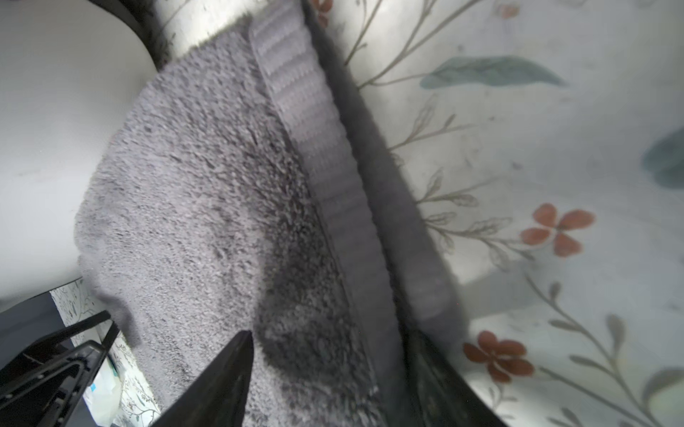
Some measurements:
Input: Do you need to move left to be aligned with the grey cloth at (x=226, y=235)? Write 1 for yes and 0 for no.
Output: 1
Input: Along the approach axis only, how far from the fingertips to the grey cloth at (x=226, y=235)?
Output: Approximately 17 mm.
